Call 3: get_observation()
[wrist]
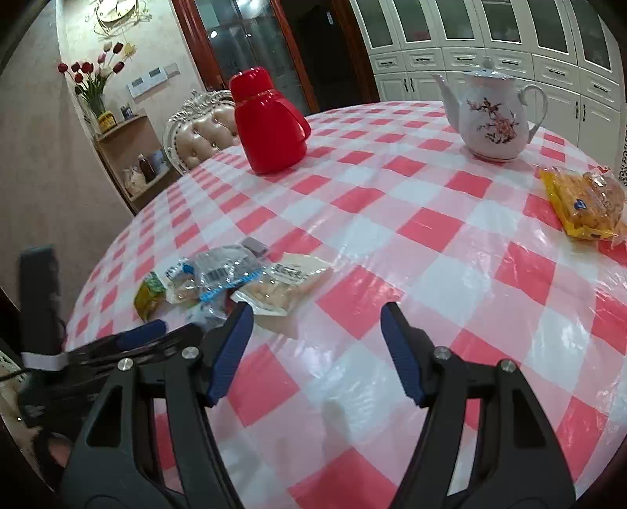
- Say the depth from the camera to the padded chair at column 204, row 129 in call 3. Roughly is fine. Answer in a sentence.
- The padded chair at column 204, row 129 in call 3 is at a depth of 43 inches.
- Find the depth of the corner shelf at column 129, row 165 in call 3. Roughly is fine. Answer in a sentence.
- The z-distance from the camera to the corner shelf at column 129, row 165 in call 3 is 37 inches.
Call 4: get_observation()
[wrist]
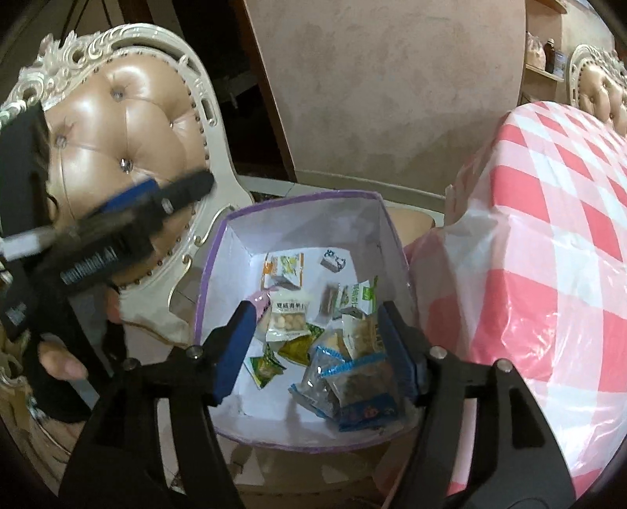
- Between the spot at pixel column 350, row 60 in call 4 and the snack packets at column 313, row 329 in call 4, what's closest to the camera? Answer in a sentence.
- Between the spot at pixel column 350, row 60 in call 4 and the snack packets at column 313, row 329 in call 4, the one that comes first in depth is the snack packets at column 313, row 329 in call 4.
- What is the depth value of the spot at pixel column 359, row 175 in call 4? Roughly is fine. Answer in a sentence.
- Measured from the camera, the spot at pixel column 359, row 175 in call 4 is 41 inches away.
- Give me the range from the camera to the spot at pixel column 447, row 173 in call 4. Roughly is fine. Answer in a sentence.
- The spot at pixel column 447, row 173 in call 4 appears at a camera distance of 33 inches.
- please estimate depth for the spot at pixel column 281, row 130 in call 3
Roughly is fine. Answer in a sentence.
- The spot at pixel column 281, row 130 in call 3 is at a depth of 18 inches.
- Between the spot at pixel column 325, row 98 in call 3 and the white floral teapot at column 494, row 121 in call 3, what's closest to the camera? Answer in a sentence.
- Between the spot at pixel column 325, row 98 in call 3 and the white floral teapot at column 494, row 121 in call 3, the one more in the foreground is the white floral teapot at column 494, row 121 in call 3.
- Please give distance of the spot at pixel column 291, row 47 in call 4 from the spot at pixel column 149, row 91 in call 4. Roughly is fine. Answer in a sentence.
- The distance separating the spot at pixel column 291, row 47 in call 4 and the spot at pixel column 149, row 91 in call 4 is roughly 25 inches.
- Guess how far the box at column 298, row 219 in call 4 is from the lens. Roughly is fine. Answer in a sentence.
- The box at column 298, row 219 in call 4 lies at roughly 13 inches from the camera.
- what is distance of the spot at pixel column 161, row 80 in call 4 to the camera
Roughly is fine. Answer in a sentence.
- The depth of the spot at pixel column 161, row 80 in call 4 is 11 inches.
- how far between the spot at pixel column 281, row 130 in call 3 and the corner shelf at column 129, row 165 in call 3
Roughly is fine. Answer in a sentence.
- The Euclidean distance from the spot at pixel column 281, row 130 in call 3 to the corner shelf at column 129, row 165 in call 3 measures 42 inches.
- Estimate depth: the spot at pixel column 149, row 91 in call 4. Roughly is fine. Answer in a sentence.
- The z-distance from the camera to the spot at pixel column 149, row 91 in call 4 is 10 inches.
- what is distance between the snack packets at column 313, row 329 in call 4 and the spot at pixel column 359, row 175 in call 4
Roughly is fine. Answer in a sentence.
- Going straight from the snack packets at column 313, row 329 in call 4 to the spot at pixel column 359, row 175 in call 4 covers 34 inches.
